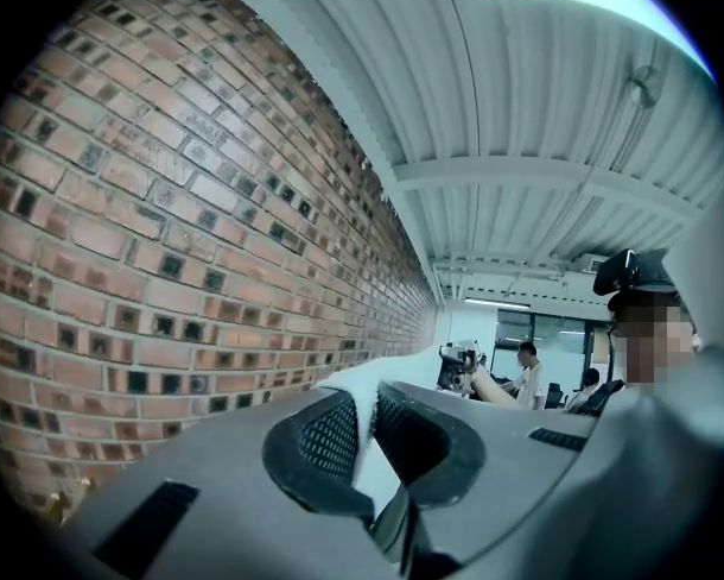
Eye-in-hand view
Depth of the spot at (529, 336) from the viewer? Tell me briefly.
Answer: The spot at (529, 336) has a depth from the camera of 307.8 centimeters.
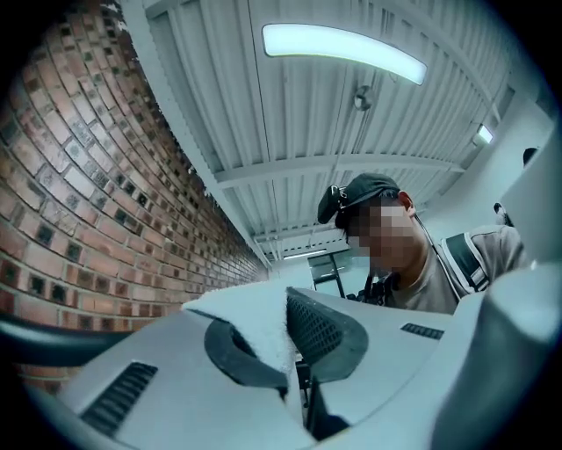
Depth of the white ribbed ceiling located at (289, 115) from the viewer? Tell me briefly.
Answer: The white ribbed ceiling located at (289, 115) has a depth from the camera of 101.5 centimeters.
